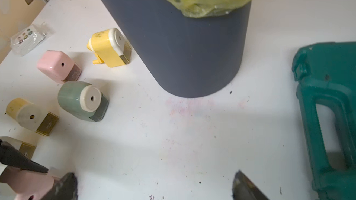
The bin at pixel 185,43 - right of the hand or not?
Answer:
Yep.
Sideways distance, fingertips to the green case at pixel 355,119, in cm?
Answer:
23.2 cm to the right.
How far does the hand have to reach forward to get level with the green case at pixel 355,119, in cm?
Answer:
11.1 cm.
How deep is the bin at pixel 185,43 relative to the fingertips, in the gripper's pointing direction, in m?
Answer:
0.164 m.
